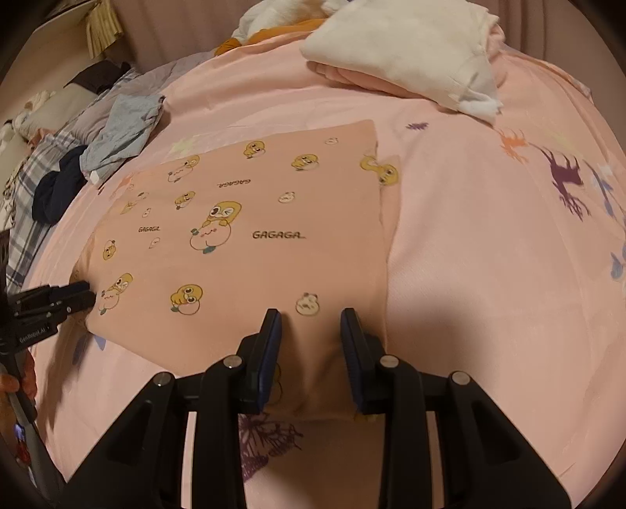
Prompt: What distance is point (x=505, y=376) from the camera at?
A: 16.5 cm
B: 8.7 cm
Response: B: 8.7 cm

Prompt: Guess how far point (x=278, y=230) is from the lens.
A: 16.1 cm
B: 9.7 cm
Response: A: 16.1 cm

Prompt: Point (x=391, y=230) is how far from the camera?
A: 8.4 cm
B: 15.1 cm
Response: B: 15.1 cm

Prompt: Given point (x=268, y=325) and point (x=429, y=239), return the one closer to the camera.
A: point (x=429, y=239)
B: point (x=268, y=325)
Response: B: point (x=268, y=325)

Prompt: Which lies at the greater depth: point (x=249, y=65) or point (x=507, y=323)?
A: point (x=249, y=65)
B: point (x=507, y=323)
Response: A: point (x=249, y=65)

